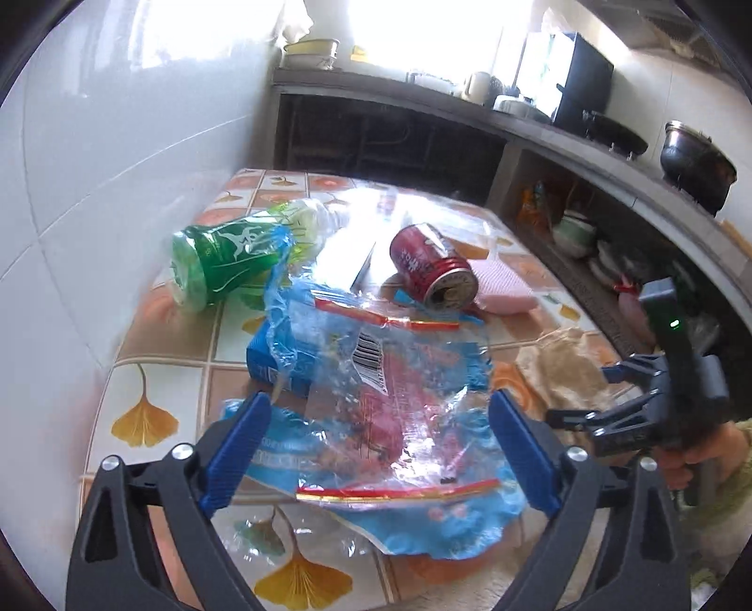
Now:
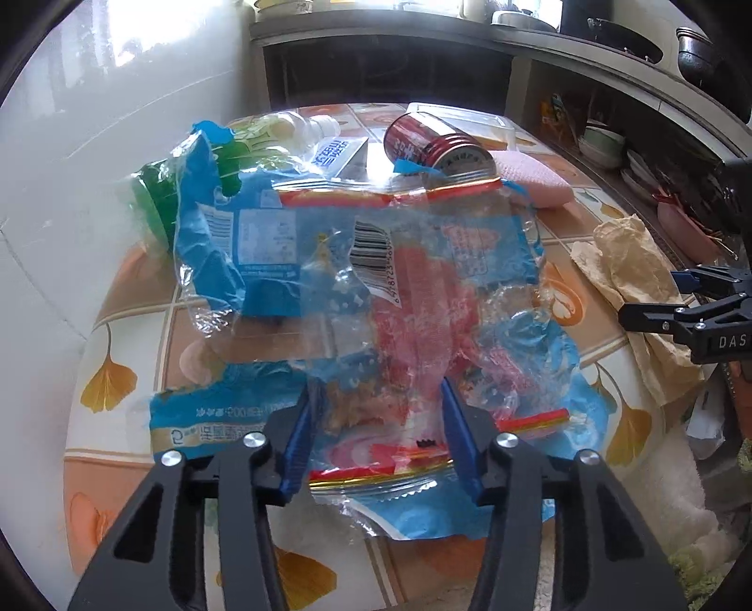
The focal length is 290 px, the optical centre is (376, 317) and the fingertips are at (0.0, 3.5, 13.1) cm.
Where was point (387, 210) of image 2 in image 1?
[382, 328]
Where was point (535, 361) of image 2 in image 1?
[480, 442]
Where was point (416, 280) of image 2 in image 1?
[397, 380]
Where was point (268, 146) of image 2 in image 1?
[298, 234]
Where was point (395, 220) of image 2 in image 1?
[387, 336]
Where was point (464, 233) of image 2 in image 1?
[433, 352]
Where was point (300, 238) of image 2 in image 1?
[326, 331]
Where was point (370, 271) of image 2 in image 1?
[366, 369]
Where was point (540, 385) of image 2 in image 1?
[481, 460]
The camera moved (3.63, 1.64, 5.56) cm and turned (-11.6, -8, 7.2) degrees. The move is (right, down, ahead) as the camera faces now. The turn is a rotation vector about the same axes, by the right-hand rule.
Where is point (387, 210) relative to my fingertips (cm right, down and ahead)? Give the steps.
Same point in image 1: (382, 328)
Lens distortion: small
Corrected for the turn = (382, 328) rotated by (11.6, 8, -7.2) degrees = (421, 265)
Shift in y = 265 - 210 = 55 px
Pixels from centre = 265 - 317 = -52 px
Depth = (focal length · move down - pixels from centre · move ahead) / shift = (290 · 1.64 - (-52) · 5.56) / 55 = (475.6 - (-289.12)) / 55 = 764.72 / 55 = 13.9 cm
Right of the camera ≈ 0.6 cm
Down from the camera ≈ -5.4 cm
From the fingertips = (right, down, depth) - fingertips = (0.6, -5.4, 13.9) - (0.0, 3.5, 13.1) = (0.6, -8.9, 0.8) cm
Between the fingers? no
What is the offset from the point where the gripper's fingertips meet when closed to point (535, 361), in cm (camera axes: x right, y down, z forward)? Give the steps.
Same point in image 1: (480, 442)
Lens distortion: too large to triangulate
Estimated depth ≈ 12.4 cm
Right of the camera ≈ 7.7 cm
Down from the camera ≈ 2.1 cm
From the fingertips = (right, down, depth) - fingertips = (7.7, 2.1, 12.4) - (0.0, 3.5, 13.1) = (7.7, -1.4, -0.7) cm
Between the fingers? no
